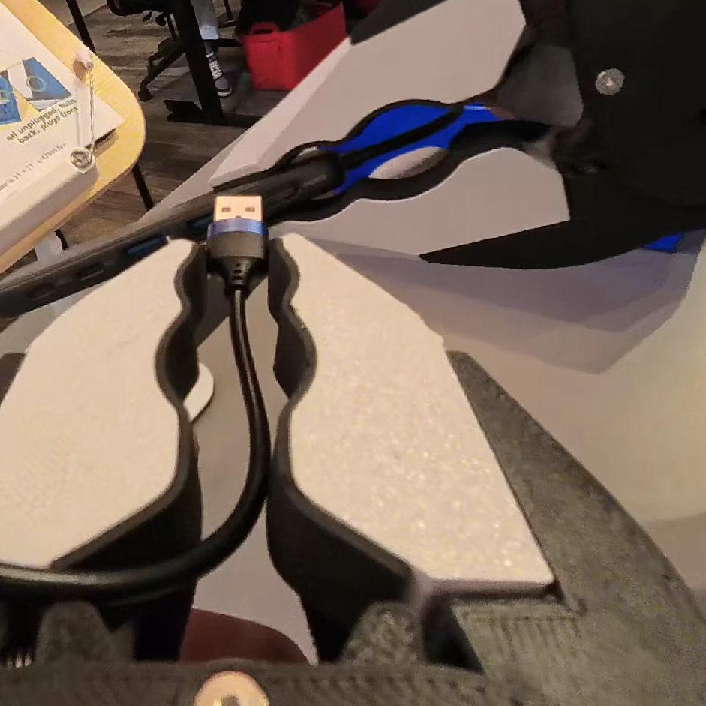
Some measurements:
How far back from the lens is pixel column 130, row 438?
approx. 7.6 centimetres
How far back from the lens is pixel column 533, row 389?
approx. 38.8 centimetres
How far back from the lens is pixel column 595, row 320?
approx. 41.9 centimetres
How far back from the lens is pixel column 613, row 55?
approx. 15.0 centimetres
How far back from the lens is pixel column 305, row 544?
approx. 7.2 centimetres
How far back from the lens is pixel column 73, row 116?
approx. 30.9 centimetres
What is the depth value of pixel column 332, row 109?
approx. 16.5 centimetres
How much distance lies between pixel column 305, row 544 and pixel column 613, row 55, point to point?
approx. 13.7 centimetres
